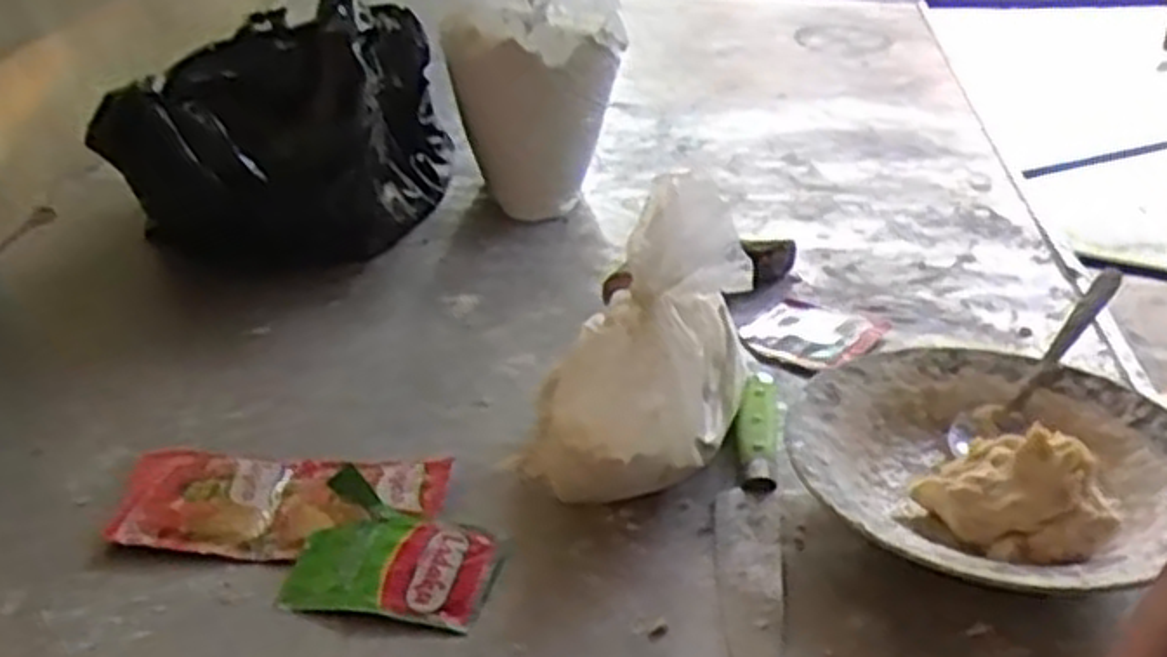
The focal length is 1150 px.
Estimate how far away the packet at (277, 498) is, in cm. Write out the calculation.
Opposite edges: (121, 500), (437, 512)
True size across the line of sight ≈ 15.9 cm
Apparent size = √((437 − 121)² + (512 − 500)²) = 316 px
Distance from the camera = focal length × true size ÷ apparent size = 1150 × 15.9 ÷ 316 = 57.9 cm
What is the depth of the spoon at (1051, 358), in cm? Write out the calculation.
Opposite edges: (1123, 277), (950, 451)
True size across the line of sight ≈ 13.7 cm
Apparent size = √((1123 − 950)² + (451 − 277)²) = 245 px
Distance from the camera = focal length × true size ÷ apparent size = 1150 × 13.7 ÷ 245 = 64.3 cm
